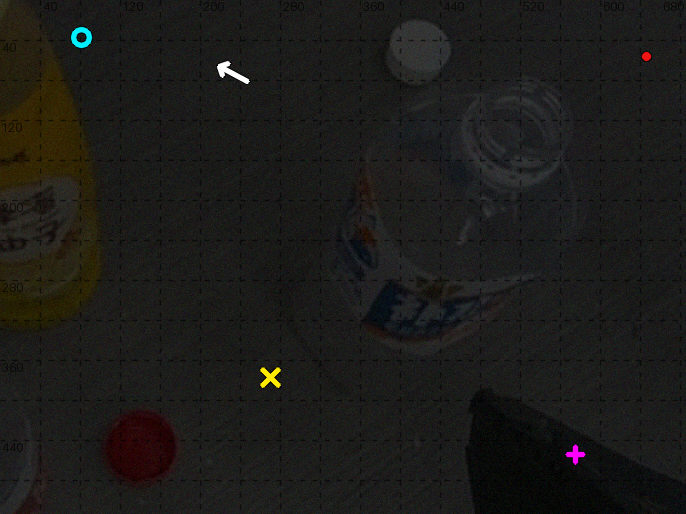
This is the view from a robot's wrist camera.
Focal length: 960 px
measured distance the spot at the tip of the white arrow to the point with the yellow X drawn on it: 165 mm
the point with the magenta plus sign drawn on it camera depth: 118 mm
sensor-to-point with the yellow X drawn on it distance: 432 mm
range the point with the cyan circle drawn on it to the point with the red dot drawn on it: 303 mm
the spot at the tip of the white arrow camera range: 488 mm
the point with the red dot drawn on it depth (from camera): 546 mm
